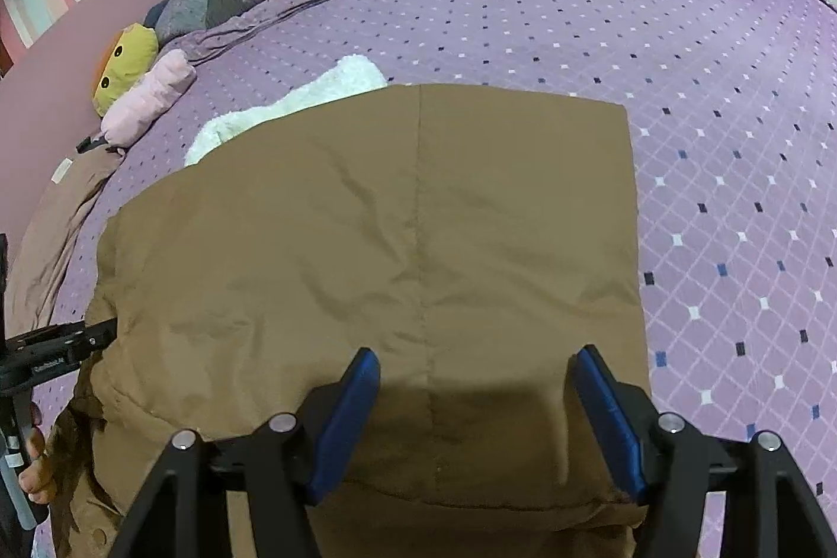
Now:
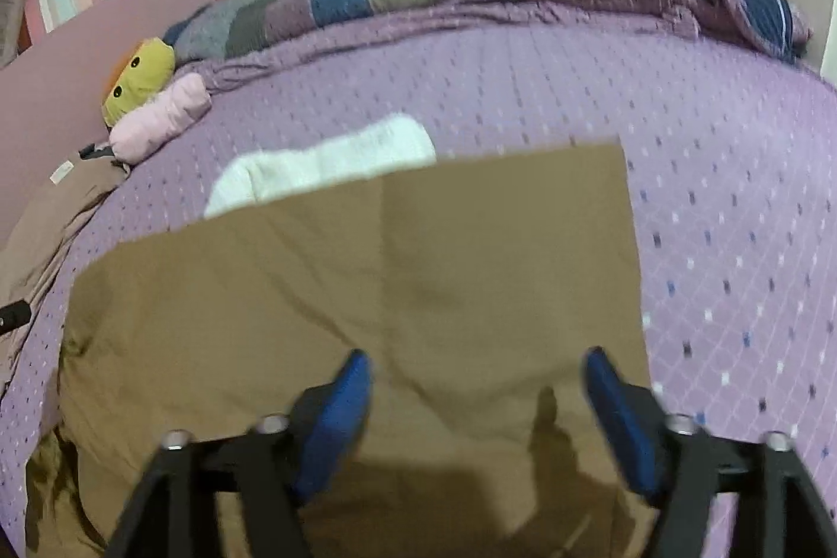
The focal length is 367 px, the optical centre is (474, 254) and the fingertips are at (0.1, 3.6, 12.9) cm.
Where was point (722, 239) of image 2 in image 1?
[702, 156]
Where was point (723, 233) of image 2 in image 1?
[703, 150]
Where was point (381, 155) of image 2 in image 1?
[329, 94]
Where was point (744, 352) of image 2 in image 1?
[720, 284]
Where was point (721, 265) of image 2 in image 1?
[697, 184]
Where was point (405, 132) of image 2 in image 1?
[356, 71]
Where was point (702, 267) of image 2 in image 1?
[674, 187]
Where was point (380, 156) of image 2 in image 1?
[328, 95]
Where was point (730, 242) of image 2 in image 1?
[710, 160]
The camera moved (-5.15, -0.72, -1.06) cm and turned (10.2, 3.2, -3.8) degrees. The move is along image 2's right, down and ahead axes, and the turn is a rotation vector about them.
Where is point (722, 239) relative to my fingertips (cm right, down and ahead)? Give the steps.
Same point in image 1: (702, 156)
Lens distortion: too large to triangulate
Depth ~ 26.4 cm
Right of the camera ~ 21.5 cm
Down from the camera ~ -1.3 cm
From the fingertips = (right, down, depth) - fingertips = (21.5, -1.3, 26.4) - (0.1, 3.6, 12.9) = (21.4, -4.9, 13.5) cm
Between the fingers? no
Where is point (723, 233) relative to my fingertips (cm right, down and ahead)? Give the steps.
Same point in image 1: (703, 150)
Lens distortion: too large to triangulate
Depth ~ 26.8 cm
Right of the camera ~ 21.9 cm
Down from the camera ~ -1.9 cm
From the fingertips = (right, down, depth) - fingertips = (21.9, -1.9, 26.8) - (0.1, 3.6, 12.9) = (21.8, -5.5, 13.9) cm
Between the fingers? no
